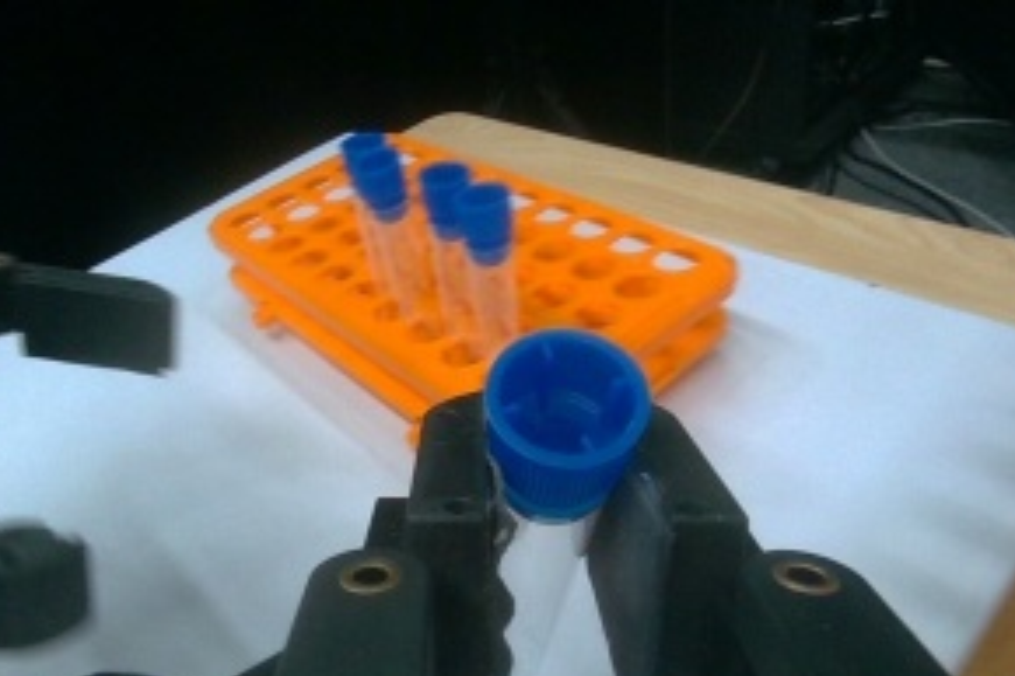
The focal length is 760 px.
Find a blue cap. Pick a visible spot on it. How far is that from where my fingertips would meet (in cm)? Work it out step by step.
Where the fingertips would meet: pixel (527, 463), depth ≈ 11.2 cm
Blue cap: pixel (481, 201), depth ≈ 20.9 cm
Forward = object depth - fingertip depth = 20.9 - 11.2 = 9.7 cm
Right of the fingertips ≈ -0.5 cm
Down from the fingertips ≈ -6.6 cm
Total distance = √(forward² + right² + down²) = √(9.7² + (-0.5)² + (-6.6)²) = 11.7 cm
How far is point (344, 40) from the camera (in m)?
1.270
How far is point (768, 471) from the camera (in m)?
0.271
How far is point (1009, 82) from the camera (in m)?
1.416
